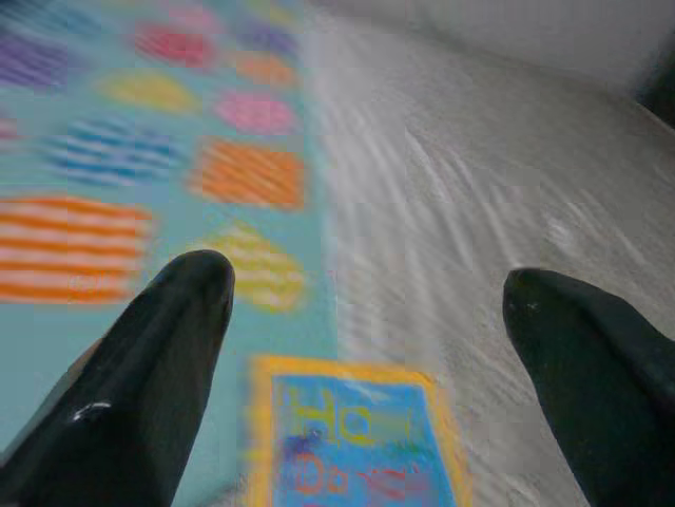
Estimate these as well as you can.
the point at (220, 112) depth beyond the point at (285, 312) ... 20.9 cm
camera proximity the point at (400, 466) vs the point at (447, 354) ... the point at (400, 466)
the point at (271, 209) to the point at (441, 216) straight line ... 22.2 cm
